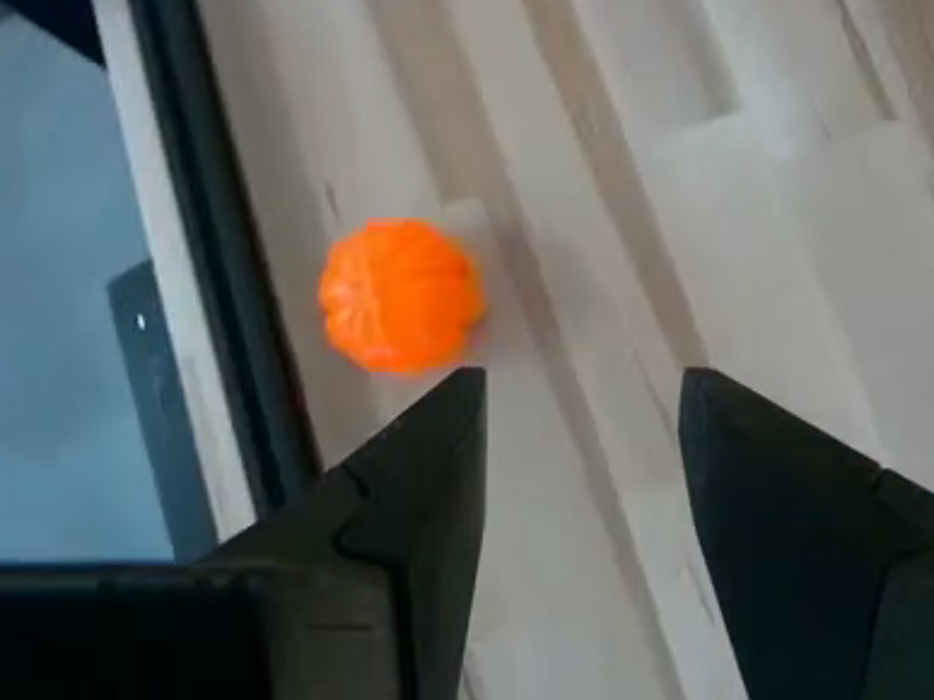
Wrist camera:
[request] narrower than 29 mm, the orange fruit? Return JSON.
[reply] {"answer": false}
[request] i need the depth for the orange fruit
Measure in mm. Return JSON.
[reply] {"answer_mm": 242}
